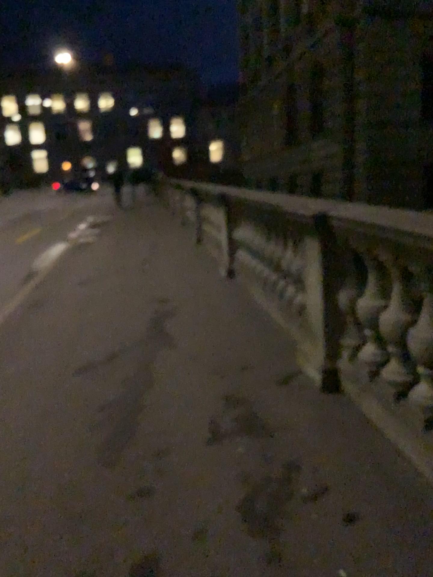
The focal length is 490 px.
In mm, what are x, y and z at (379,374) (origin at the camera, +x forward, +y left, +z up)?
(2457, -819, -462)

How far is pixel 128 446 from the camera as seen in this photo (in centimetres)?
249

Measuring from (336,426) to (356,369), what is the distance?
13.2 inches

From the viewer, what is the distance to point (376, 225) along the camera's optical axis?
2152 millimetres

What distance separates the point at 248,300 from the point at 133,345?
1.37 metres

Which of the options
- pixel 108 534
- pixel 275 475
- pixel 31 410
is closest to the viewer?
pixel 108 534

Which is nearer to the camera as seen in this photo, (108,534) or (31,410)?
(108,534)

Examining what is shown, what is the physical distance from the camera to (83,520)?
198cm

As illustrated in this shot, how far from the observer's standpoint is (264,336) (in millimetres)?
3865

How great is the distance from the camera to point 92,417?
284 cm

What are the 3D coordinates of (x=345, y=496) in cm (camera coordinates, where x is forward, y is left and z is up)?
(198, -52, -86)

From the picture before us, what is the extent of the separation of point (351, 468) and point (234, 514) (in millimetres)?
563

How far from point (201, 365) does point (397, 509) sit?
1794 mm

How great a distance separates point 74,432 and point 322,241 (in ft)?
5.74

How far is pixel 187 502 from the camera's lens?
6.64ft

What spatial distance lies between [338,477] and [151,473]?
83 cm

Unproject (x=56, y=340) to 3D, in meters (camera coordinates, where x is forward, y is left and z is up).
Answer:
(4.27, 1.39, -0.51)

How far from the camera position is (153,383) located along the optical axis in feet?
10.6

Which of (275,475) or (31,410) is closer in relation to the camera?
(275,475)

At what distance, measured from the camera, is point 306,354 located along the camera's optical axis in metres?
3.34

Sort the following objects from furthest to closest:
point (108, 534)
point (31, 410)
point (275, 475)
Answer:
point (31, 410), point (275, 475), point (108, 534)

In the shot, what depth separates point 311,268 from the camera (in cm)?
302
